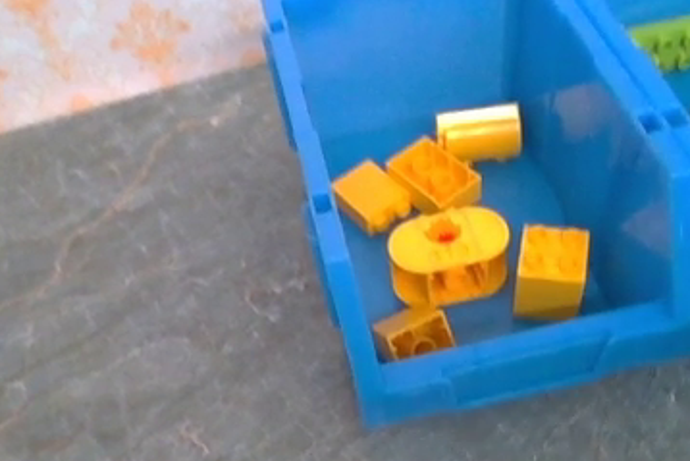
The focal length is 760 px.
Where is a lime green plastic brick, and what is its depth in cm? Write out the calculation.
Pixel: (673, 41)
Edges: (665, 19), (675, 70)
Size in the image = sqrt((675 - 665)^2 + (70 - 19)^2) = 52 px
Real size: about 3.3 cm
Depth = focal length * real size / size in the image = 760 * 3.3 / 52 = 48.2 cm
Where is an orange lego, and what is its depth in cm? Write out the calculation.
Pixel: (554, 267)
Edges: (516, 270), (585, 276)
Size in the image = sqrt((585 - 516)^2 + (276 - 270)^2) = 69 px
Real size: about 3.2 cm
Depth = focal length * real size / size in the image = 760 * 3.2 / 69 = 35.2 cm
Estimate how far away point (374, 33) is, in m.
0.448
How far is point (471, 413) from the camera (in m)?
0.378
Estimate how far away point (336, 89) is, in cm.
47.5
